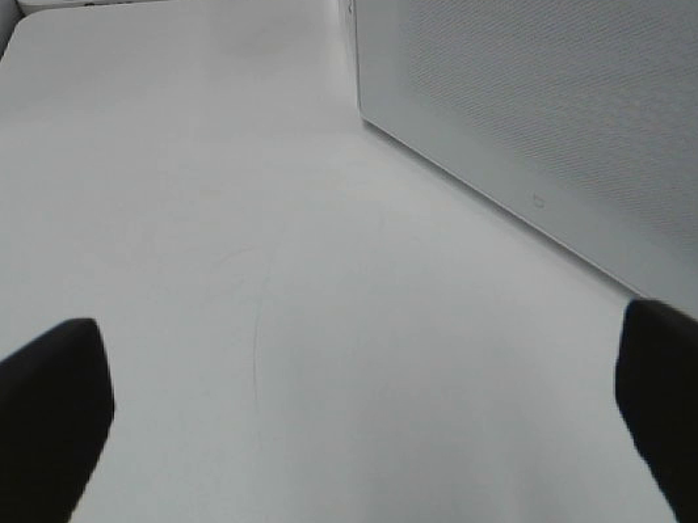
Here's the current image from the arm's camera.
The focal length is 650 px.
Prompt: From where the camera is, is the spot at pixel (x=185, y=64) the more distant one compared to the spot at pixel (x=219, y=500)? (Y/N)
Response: Y

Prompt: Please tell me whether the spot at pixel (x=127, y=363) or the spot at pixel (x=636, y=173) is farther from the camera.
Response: The spot at pixel (x=127, y=363)

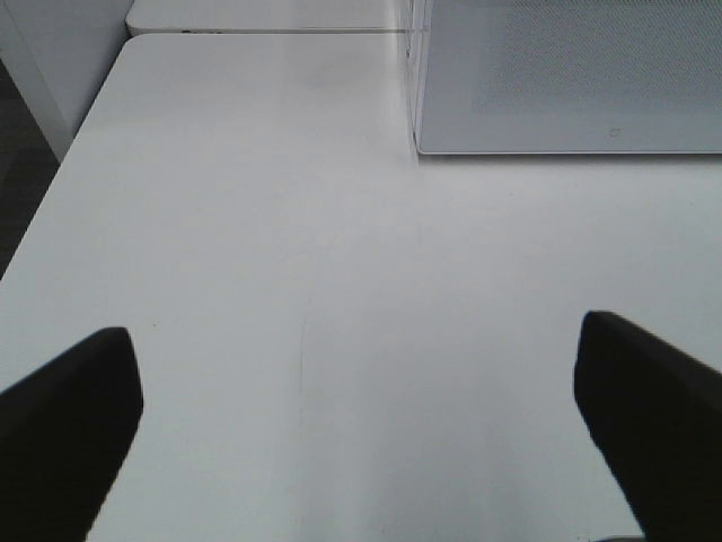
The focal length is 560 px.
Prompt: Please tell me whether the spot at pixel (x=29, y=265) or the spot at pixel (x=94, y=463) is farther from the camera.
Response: The spot at pixel (x=29, y=265)

